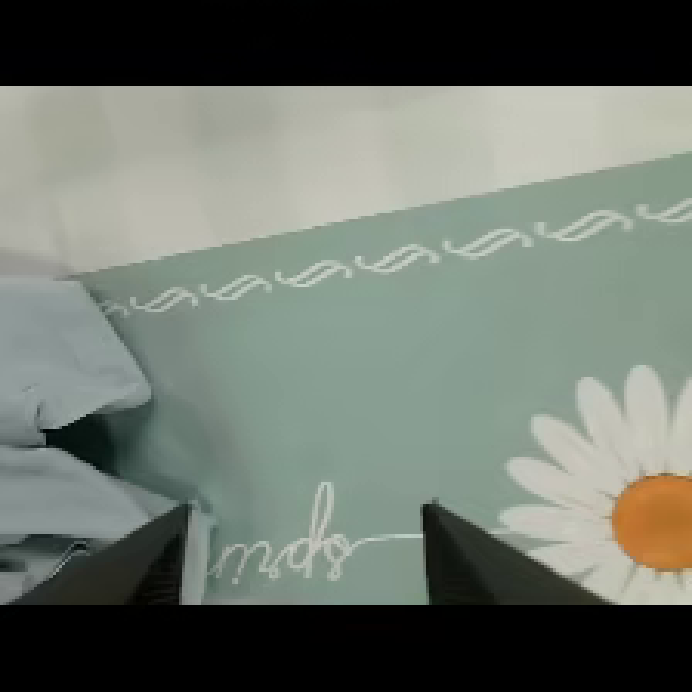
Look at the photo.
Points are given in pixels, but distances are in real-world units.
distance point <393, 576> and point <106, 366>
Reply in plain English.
distance from point <393, 576> to point <106, 366> is roughly 16.1 cm
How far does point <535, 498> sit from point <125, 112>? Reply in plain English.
The real-world distance between point <125, 112> and point <535, 498> is approximately 23.7 cm.
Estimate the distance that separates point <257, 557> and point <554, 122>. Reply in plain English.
Point <554, 122> lies at a distance from point <257, 557> of about 21.7 cm.
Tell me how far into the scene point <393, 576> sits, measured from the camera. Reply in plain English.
In this image, the depth of point <393, 576> is roughly 30.2 cm.
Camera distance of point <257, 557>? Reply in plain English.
The z-distance from the camera to point <257, 557> is 32.1 cm.
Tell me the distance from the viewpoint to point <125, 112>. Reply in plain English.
Relative to the camera, point <125, 112> sits at a depth of 30.8 cm.
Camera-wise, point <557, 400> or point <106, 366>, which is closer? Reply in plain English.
Measured from the camera, the closer of point <557, 400> and point <106, 366> is point <557, 400>.
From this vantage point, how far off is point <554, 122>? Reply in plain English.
Along the camera's viewing axis, point <554, 122> is 26.0 cm out.
